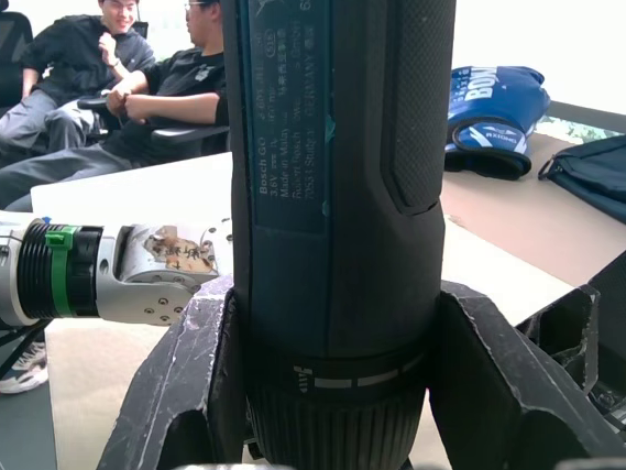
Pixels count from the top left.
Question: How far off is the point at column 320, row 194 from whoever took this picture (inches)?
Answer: 2.5 in

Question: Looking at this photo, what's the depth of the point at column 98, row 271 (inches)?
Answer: 9.3 in

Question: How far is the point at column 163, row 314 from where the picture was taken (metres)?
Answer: 0.250 m

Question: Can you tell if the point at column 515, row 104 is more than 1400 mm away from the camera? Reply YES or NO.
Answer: NO

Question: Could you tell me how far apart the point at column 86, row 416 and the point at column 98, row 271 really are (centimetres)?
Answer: 9.1 cm

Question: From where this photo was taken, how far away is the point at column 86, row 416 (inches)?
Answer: 9.9 in

